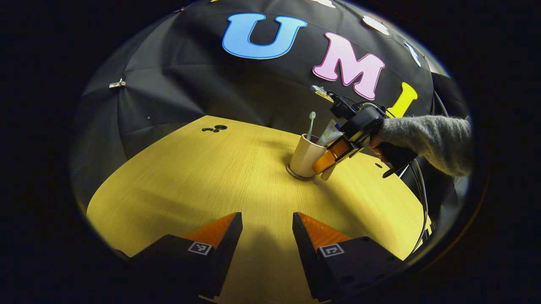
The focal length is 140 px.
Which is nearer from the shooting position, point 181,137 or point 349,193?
point 349,193

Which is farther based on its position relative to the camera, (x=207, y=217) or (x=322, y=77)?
(x=322, y=77)

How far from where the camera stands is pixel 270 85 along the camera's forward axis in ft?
1.630

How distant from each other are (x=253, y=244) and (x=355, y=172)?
45.9 cm

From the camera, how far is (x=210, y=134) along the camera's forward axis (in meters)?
0.444

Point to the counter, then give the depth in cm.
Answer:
[203,177], 25.5 cm

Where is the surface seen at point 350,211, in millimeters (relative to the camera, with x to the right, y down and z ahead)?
(190, 152, 256)

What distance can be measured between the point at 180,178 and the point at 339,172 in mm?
464

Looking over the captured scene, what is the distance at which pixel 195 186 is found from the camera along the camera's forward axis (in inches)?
8.89

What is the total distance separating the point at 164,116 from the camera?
1.629 ft

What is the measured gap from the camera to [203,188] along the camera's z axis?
228 millimetres

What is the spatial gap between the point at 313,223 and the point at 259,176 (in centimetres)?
20.6

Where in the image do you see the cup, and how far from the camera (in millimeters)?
[305,155], 311 millimeters

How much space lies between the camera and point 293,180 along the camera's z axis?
329 millimetres

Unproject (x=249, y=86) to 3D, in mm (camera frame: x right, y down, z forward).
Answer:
(-91, -331, 501)

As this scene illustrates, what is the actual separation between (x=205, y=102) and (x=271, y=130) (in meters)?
0.361

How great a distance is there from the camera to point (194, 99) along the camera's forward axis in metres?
0.513

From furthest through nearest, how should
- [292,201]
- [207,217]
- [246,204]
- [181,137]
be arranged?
[181,137] → [292,201] → [246,204] → [207,217]

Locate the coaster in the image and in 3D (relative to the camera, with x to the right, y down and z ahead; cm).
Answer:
(299, 175), at (7.4, 6.0, 33.8)

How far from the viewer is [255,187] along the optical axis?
0.894 ft
